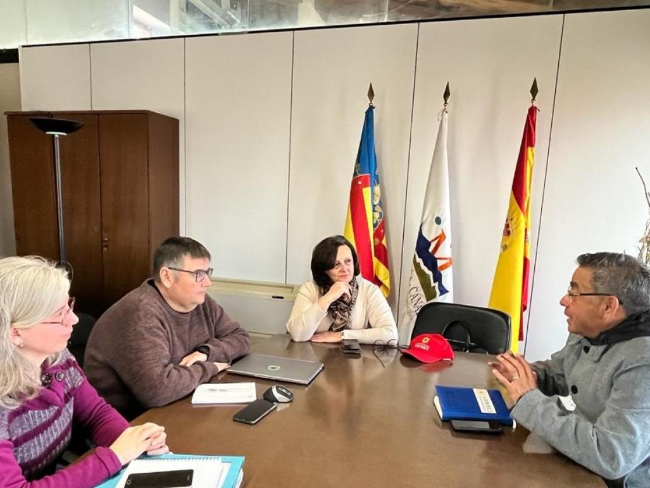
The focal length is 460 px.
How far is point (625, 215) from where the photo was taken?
3092 mm

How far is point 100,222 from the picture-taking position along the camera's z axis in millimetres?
3616

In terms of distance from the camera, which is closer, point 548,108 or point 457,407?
point 457,407

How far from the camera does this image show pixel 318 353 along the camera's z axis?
2110 millimetres

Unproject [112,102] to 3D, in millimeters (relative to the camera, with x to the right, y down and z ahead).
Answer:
(-1809, -1197, 3875)

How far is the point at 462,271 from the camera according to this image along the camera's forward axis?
3363mm

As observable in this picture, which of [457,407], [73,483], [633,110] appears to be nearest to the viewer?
[73,483]

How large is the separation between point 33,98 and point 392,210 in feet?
10.8

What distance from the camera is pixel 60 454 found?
1.31m

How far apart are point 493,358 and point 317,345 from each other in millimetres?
811

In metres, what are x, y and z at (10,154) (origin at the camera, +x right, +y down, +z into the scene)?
(-2.56, -0.73, 3.67)

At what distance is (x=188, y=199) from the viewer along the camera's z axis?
384 centimetres

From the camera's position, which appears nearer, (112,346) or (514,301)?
(112,346)

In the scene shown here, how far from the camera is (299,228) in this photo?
364 cm

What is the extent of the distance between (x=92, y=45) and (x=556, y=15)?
3.54 meters

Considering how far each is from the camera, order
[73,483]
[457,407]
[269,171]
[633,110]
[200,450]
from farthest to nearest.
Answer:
[269,171]
[633,110]
[457,407]
[200,450]
[73,483]

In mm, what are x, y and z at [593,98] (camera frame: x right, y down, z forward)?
(1726, -936, 3052)

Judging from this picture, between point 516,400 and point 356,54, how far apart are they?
2.69 metres

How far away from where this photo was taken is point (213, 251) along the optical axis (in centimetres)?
383

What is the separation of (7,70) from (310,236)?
327 cm

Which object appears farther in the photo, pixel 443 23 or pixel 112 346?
pixel 443 23

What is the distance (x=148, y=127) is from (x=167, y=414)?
2.51 m

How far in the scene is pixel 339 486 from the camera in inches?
45.1
